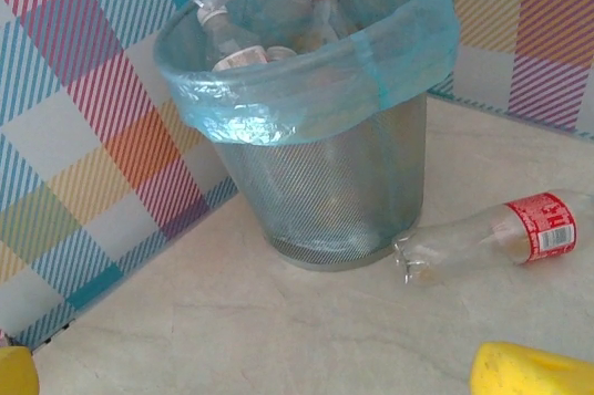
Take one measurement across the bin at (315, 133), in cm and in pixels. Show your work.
Real size ≈ 24.1 cm
Edges: (226, 166), (457, 24)
Size in the image = √((457 − 226)² + (166 − 24)²) = 271 px
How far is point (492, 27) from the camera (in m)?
0.566
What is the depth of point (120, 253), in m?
0.669
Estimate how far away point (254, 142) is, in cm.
35.0
